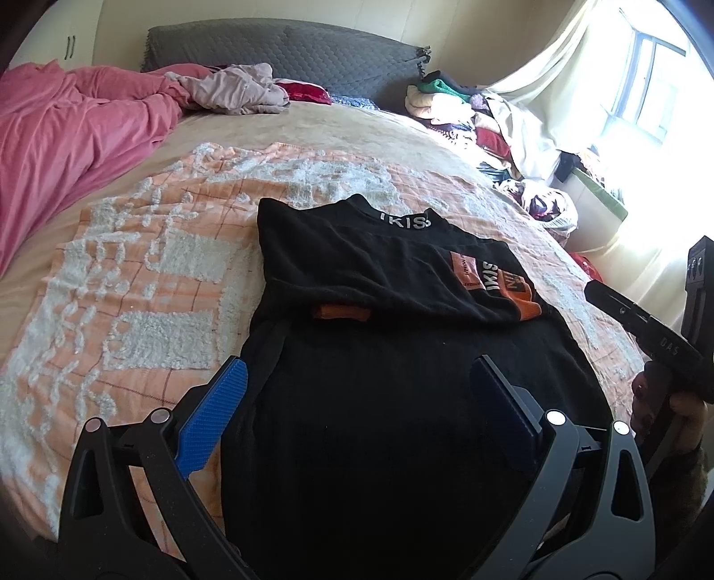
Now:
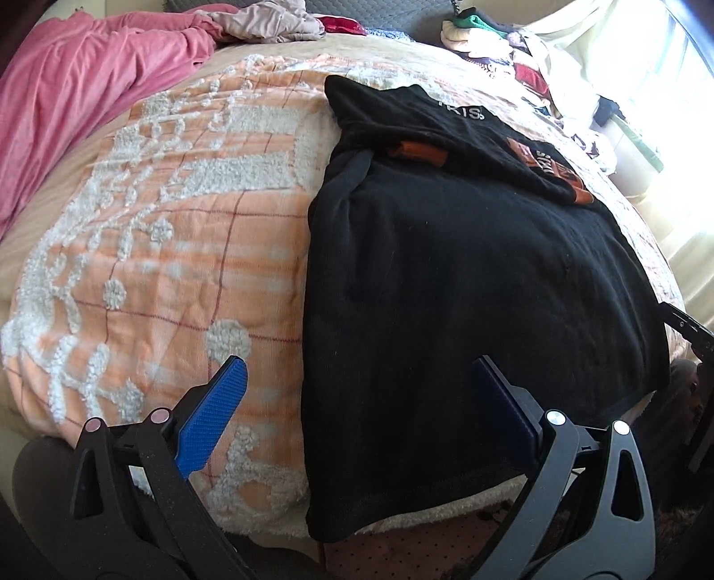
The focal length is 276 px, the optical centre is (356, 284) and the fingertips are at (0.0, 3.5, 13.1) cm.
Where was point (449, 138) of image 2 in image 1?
[372, 294]
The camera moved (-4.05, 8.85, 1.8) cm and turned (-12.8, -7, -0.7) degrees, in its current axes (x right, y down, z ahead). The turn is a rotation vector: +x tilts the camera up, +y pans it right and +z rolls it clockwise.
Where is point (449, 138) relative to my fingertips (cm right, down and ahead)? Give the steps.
In image 1: (372, 294)
Lens distortion: too large to triangulate
Estimated depth ≈ 21.6 cm
Right of the camera ≈ 8.5 cm
Down from the camera ≈ -13.3 cm
From the fingertips = (right, down, depth) - fingertips = (8.5, -13.3, 21.6) - (0.0, 3.5, 13.1) = (8.5, -16.8, 8.5) cm
Between the fingers? no
